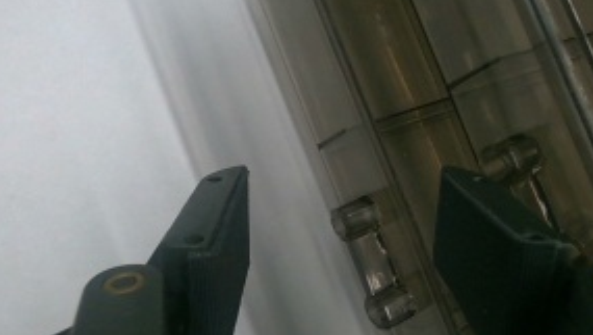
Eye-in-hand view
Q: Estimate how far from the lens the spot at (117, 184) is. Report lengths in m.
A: 0.149 metres, roughly.
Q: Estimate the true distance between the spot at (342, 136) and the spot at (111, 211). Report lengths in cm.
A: Looks like 8.3 centimetres.
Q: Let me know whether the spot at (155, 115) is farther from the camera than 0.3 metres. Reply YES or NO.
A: NO
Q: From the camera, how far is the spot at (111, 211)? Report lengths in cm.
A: The camera is 14.6 centimetres from the spot at (111, 211).
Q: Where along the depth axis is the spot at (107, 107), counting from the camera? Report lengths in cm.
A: Estimated at 15.3 centimetres.
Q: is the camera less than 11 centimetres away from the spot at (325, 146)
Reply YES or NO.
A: NO
